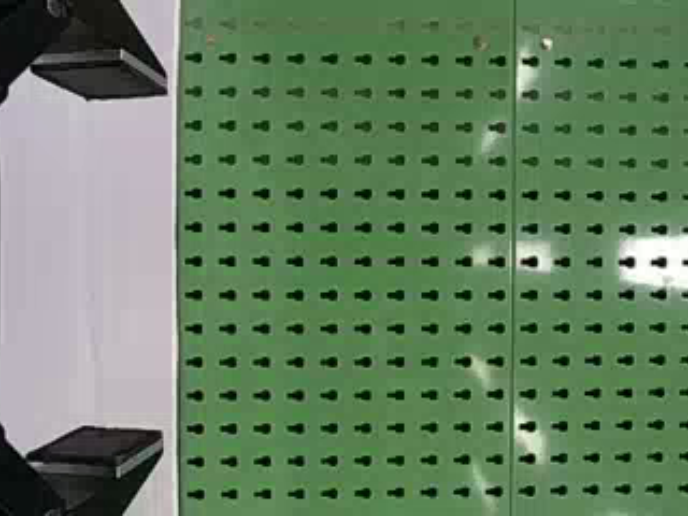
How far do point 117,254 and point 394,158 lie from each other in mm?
393

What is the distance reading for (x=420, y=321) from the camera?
0.627 meters

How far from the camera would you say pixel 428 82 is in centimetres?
63.0

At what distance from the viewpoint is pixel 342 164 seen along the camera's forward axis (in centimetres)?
63.7

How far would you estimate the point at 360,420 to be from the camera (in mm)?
631

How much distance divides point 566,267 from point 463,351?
0.187m

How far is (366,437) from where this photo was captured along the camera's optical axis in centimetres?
63.1

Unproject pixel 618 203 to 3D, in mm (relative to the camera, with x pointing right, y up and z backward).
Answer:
(380, 76, -609)

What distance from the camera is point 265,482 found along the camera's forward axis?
64.0 centimetres

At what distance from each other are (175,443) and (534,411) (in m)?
0.491

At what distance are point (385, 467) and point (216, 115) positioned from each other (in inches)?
21.04

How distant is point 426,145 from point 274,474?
0.495 m

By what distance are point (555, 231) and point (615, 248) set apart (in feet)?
0.279

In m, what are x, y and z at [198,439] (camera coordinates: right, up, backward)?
(-0.195, -0.247, -0.647)

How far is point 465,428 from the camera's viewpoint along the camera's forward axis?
0.633 metres

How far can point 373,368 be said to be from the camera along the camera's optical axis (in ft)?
2.070

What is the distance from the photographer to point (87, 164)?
2.117 feet

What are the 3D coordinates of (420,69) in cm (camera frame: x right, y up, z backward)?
(10.6, 25.9, -63.1)
